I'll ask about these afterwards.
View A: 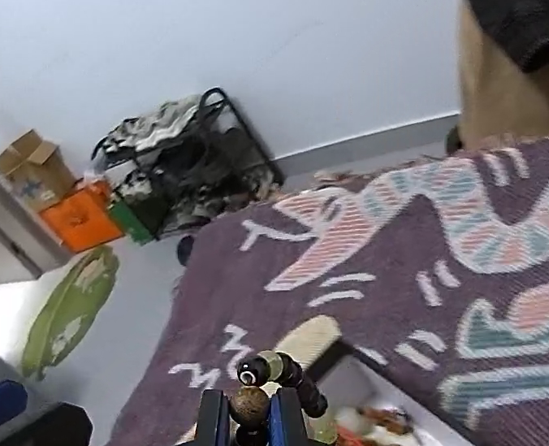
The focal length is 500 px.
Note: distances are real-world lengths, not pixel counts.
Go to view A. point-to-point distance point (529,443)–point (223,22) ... 1.69 metres
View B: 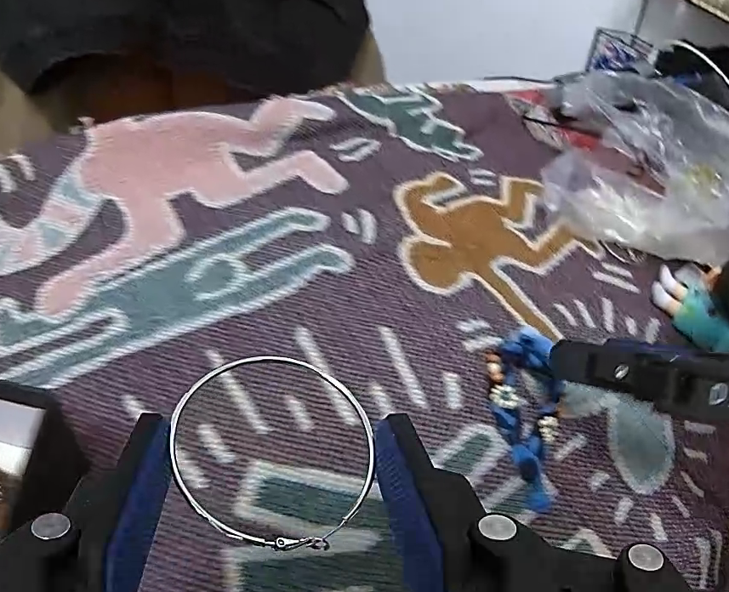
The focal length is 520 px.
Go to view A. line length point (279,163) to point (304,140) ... 0.16 metres
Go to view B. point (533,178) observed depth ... 0.45 metres
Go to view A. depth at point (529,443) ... 0.22 metres
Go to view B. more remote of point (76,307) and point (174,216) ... point (174,216)
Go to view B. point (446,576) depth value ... 0.07 metres
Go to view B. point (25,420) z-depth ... 0.17 metres
